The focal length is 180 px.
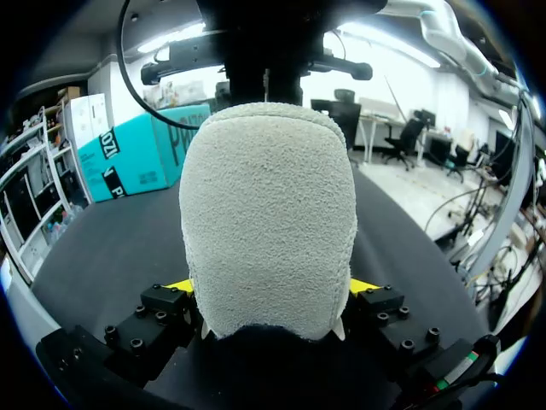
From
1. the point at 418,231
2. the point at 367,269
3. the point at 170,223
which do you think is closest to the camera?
the point at 367,269

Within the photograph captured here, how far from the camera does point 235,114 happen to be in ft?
0.183

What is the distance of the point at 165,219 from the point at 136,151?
0.173m

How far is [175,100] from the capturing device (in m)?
2.279

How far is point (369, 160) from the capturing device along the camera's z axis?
2.574 meters

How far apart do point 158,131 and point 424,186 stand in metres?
2.912

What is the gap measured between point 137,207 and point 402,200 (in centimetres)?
219.1

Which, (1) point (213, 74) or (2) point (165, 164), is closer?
(2) point (165, 164)

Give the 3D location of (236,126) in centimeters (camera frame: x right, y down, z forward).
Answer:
(-1.3, -2.8, 5.5)

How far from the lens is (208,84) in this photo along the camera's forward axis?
7.449ft

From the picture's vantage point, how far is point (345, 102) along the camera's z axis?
1.717 metres

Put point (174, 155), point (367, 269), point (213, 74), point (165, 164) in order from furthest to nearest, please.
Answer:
point (213, 74)
point (174, 155)
point (165, 164)
point (367, 269)

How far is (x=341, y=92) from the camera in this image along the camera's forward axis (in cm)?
166.2

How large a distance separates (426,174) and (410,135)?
80.2 cm

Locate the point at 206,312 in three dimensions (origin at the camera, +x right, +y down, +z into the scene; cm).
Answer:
(-2.9, 4.4, 6.4)

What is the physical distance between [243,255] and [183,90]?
3122 mm

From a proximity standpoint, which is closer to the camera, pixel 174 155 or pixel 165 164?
pixel 165 164

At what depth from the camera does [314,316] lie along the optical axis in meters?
0.061

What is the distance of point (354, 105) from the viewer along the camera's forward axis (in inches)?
67.69

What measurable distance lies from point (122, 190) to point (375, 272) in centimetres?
47.6

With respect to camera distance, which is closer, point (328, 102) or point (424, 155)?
point (328, 102)

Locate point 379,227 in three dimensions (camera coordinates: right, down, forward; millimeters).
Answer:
(123, 21, 187)

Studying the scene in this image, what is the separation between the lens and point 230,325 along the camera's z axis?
61mm
